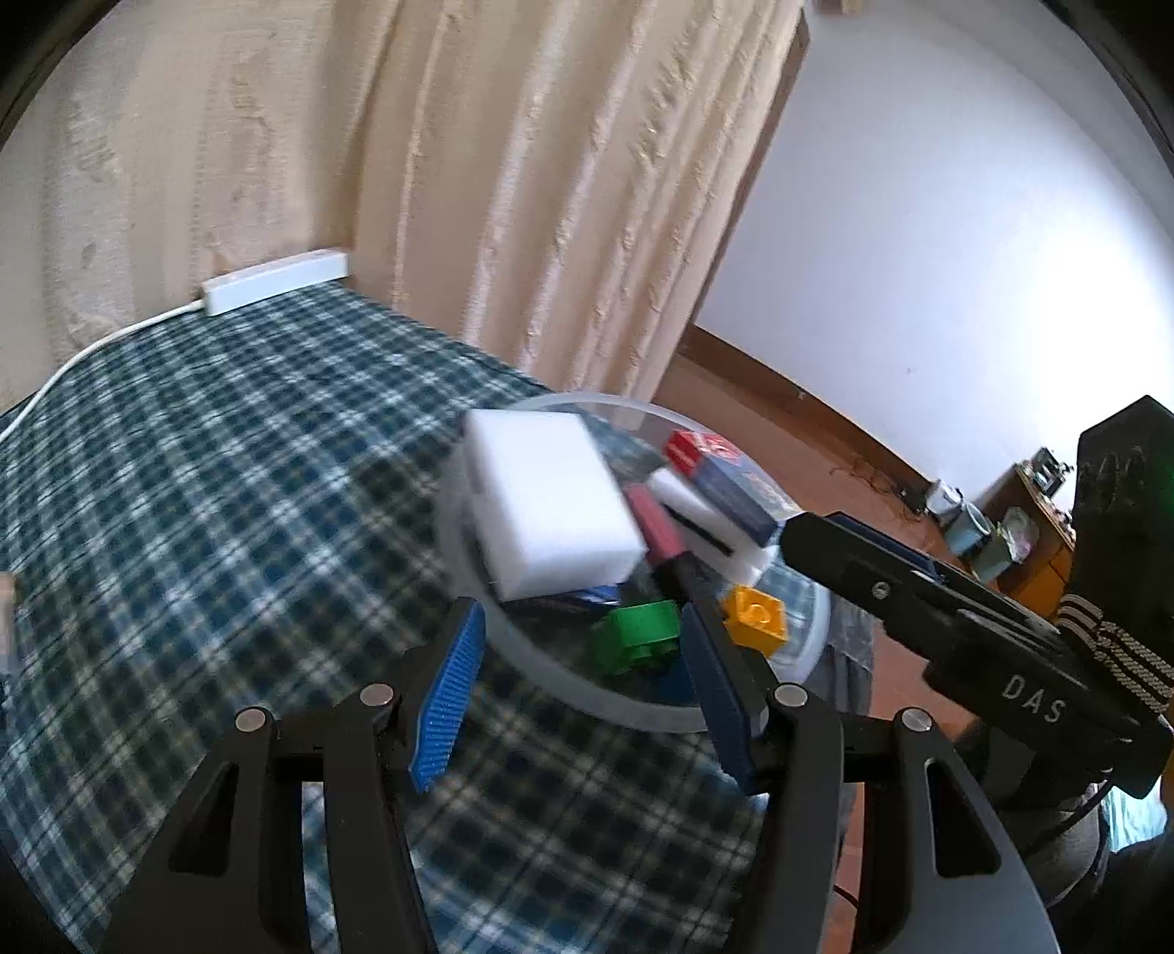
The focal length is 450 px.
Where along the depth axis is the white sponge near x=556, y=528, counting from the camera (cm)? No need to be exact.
17 centimetres, roughly.
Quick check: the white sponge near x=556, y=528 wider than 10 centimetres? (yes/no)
No
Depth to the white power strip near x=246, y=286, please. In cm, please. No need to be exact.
Close to 33 centimetres.
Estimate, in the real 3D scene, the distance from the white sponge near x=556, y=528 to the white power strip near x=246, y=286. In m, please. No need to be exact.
approx 0.43 metres
